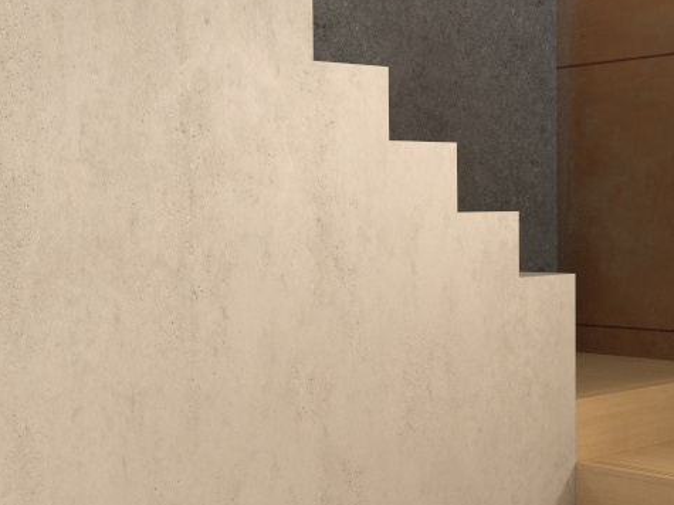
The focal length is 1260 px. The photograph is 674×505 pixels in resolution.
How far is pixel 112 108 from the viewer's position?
2565 millimetres

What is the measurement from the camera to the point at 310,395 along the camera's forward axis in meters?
2.96

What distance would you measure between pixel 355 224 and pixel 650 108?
1.95 m

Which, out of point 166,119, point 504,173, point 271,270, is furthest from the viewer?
point 504,173

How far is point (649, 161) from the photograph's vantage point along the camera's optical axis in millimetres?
4637

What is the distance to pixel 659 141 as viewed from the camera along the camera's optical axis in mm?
4609

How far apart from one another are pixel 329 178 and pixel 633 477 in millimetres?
1271

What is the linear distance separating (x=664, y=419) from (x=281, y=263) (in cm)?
165

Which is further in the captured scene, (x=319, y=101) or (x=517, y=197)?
(x=517, y=197)

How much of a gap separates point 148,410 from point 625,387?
1799mm

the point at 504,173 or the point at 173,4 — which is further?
the point at 504,173

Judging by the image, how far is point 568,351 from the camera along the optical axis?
3649 millimetres

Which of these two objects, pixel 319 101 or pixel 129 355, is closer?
pixel 129 355

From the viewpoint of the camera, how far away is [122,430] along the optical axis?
2594 millimetres

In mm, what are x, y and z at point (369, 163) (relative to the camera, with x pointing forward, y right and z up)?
(3088, 77, 215)

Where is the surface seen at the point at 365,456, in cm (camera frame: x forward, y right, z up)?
(309, 7, -50)

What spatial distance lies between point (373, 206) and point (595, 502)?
1.17 meters

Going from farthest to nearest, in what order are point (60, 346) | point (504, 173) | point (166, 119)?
1. point (504, 173)
2. point (166, 119)
3. point (60, 346)

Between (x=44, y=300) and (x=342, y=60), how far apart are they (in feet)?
6.28

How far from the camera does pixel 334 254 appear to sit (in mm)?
3008

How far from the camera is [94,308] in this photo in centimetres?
254

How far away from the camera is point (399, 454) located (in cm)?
318

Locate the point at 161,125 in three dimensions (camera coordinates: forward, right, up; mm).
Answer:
(2651, -373, 270)
